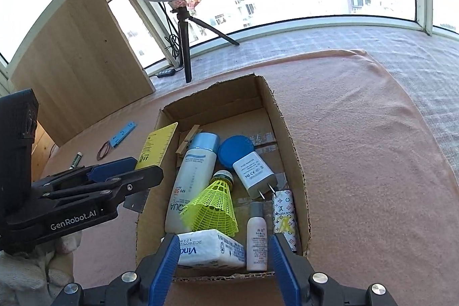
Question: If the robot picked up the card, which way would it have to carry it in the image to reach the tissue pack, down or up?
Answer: down

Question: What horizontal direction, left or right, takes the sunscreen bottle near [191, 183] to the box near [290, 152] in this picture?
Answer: right

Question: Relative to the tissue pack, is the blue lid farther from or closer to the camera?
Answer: farther

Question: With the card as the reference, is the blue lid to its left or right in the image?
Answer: right

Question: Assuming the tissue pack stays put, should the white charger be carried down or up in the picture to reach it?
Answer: down

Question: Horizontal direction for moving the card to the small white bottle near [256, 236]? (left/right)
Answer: right

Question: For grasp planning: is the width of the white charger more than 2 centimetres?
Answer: yes

